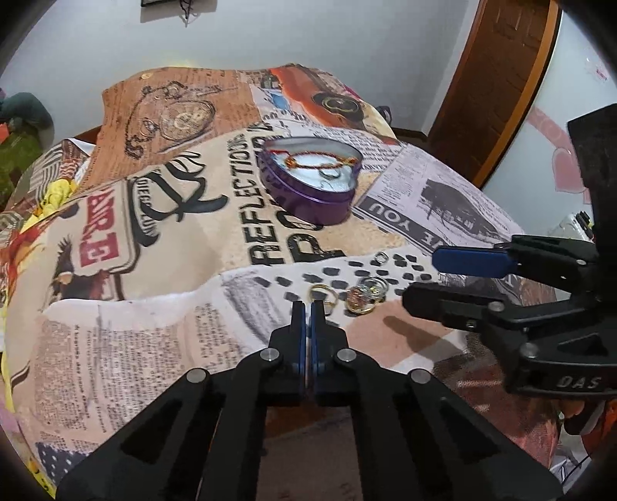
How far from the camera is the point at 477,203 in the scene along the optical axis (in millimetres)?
264

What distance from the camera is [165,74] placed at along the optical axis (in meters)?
0.40

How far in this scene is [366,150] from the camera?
29.6cm

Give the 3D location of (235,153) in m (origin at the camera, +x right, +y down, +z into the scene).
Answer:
(-0.080, -0.102, 0.233)

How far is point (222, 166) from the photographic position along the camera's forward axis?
22.0 cm

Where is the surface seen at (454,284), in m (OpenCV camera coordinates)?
(0.117, 0.029, 0.165)

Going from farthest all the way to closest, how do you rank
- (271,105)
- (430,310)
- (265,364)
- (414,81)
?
(414,81) > (271,105) > (430,310) > (265,364)

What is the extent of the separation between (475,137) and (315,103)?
1626mm

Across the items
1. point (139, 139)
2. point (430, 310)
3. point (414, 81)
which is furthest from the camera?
point (414, 81)

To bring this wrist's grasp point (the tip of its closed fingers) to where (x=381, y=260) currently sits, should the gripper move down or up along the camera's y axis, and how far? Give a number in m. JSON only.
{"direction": "up", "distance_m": 0.026}

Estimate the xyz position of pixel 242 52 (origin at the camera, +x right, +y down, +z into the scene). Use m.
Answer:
(-0.373, -1.095, 0.946)

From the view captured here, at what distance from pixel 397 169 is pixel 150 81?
58.9 cm

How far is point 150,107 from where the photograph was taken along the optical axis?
36.7 cm

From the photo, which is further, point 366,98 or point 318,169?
point 366,98

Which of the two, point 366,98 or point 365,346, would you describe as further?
point 366,98

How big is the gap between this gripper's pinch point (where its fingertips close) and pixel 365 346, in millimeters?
39

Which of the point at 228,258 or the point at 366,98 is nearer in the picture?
the point at 228,258

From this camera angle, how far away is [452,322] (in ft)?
0.28

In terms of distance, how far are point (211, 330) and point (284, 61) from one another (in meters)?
1.51

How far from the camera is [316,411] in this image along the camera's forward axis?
9.4 cm

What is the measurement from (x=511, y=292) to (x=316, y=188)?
194 millimetres

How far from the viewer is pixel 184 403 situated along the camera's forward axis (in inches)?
2.04

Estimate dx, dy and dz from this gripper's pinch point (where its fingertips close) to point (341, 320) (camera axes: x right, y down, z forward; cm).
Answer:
(1.9, 0.8, 0.6)

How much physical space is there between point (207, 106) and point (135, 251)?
0.43 m

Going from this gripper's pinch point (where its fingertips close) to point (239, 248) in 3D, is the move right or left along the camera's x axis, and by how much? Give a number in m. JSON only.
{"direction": "left", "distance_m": 0.047}

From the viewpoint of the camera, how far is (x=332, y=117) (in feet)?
1.86

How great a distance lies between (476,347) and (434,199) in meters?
0.19
